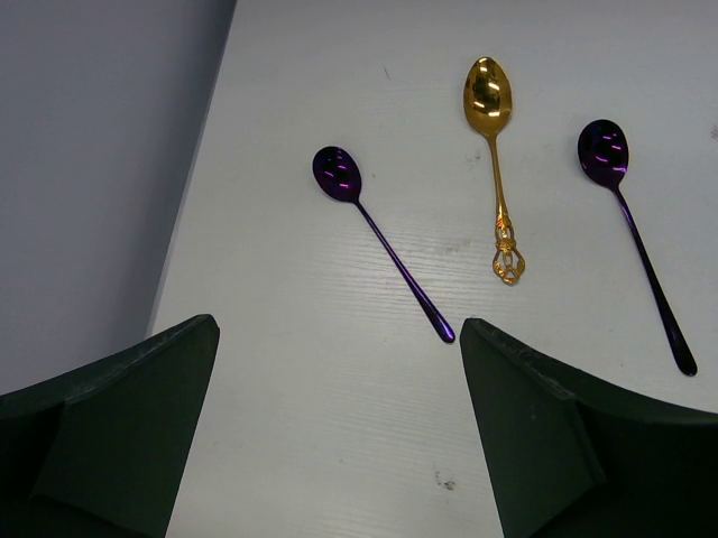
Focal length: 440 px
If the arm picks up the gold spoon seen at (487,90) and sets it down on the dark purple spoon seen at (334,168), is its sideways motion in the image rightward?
no

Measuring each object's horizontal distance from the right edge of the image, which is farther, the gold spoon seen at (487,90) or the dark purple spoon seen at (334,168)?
the dark purple spoon

